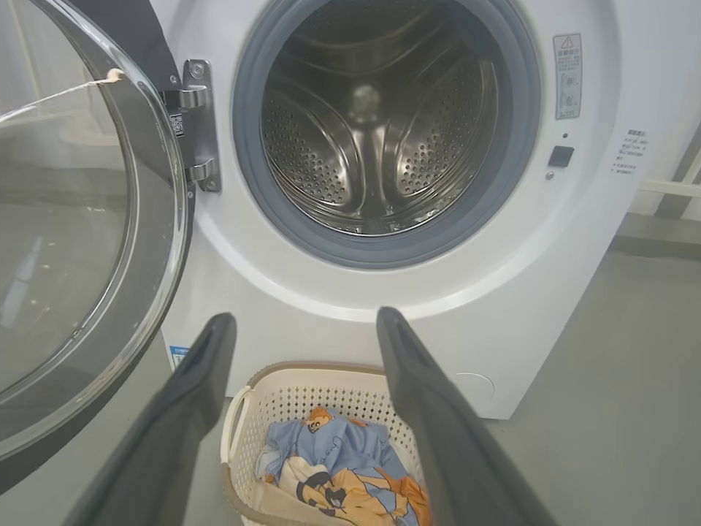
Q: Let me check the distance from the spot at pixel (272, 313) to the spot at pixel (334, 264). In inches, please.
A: about 4.3in
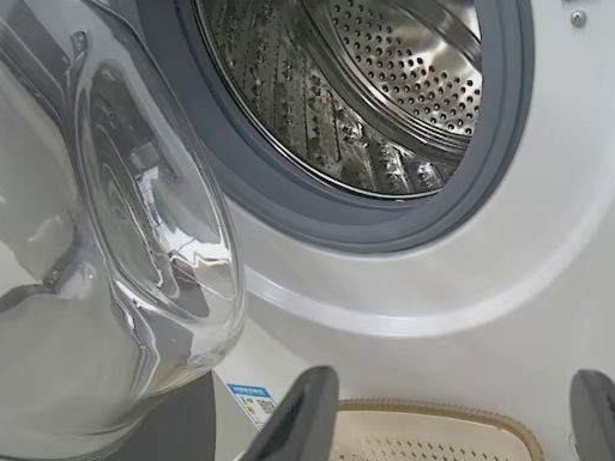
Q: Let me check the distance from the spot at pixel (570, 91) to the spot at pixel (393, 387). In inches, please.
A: about 12.9in
